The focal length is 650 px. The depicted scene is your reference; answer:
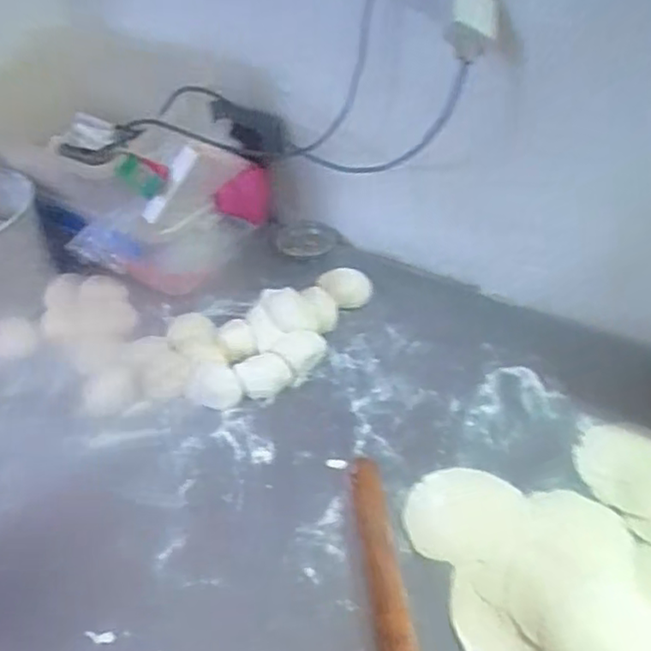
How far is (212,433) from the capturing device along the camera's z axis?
28.97 inches

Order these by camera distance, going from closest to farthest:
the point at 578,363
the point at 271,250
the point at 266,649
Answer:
1. the point at 266,649
2. the point at 578,363
3. the point at 271,250

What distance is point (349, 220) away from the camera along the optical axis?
0.965m

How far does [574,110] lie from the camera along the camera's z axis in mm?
706

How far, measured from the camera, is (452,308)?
867 millimetres

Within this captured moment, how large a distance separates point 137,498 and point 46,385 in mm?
215

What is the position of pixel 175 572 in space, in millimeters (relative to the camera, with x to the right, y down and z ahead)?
(-142, 234, 605)

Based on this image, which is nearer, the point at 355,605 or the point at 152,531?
the point at 355,605

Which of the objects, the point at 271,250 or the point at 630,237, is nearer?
the point at 630,237

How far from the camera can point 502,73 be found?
0.675m

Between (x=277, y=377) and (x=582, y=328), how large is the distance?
377mm

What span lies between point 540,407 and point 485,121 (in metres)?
0.326

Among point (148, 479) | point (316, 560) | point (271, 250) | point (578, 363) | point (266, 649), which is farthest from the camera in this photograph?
point (271, 250)

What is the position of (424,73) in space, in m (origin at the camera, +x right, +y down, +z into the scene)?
(0.106, -0.269, 0.717)

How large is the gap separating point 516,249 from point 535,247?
2.5cm

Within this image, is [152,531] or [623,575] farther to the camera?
[152,531]

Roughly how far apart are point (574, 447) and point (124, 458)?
0.485 m

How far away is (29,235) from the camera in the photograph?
0.881 meters

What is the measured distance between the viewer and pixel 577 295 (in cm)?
81.1

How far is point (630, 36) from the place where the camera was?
2.078ft

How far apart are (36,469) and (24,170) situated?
0.419 meters

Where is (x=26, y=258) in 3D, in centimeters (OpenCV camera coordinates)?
(-39.8, -8.9, 87.9)

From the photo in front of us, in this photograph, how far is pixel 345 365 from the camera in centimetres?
79.8
